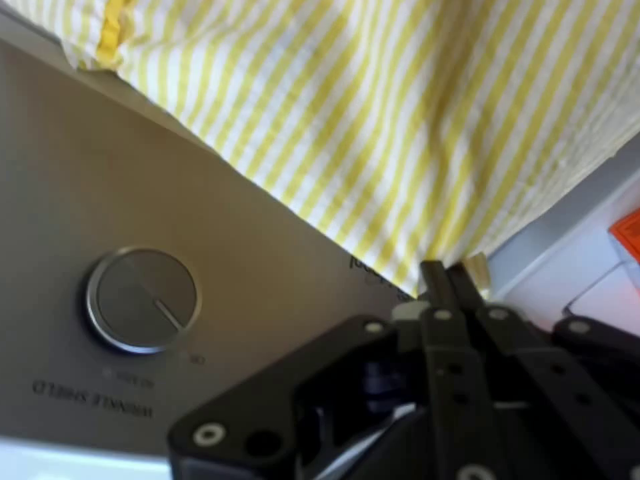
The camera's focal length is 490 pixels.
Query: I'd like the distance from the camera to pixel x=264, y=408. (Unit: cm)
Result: 9.3
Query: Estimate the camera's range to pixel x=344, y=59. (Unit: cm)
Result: 17.1
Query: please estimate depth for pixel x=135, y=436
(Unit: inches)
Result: 8.3
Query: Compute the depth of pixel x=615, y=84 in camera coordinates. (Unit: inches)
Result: 6.0
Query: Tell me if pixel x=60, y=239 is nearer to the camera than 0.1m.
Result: no
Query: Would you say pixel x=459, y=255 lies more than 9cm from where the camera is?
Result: yes
